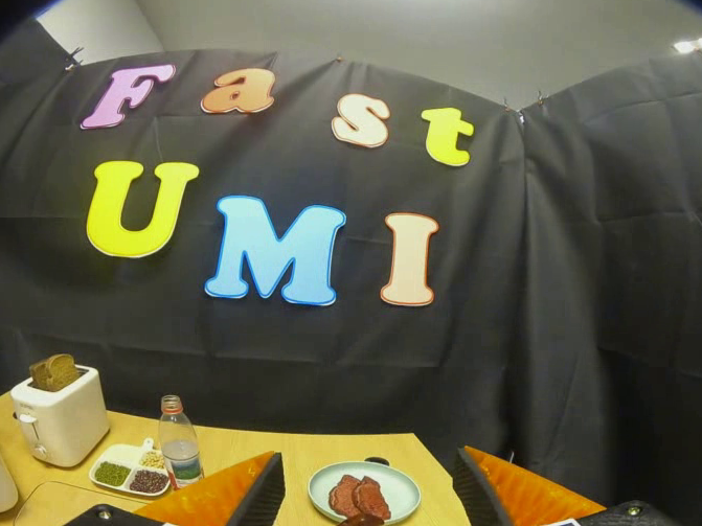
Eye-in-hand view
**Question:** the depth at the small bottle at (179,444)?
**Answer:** 0.363 metres

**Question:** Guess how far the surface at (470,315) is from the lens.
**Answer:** 0.934 metres

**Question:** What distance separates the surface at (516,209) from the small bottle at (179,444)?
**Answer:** 1.151 metres

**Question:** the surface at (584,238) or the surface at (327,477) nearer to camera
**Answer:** The surface at (327,477)

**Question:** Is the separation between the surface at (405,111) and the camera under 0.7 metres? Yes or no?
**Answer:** No

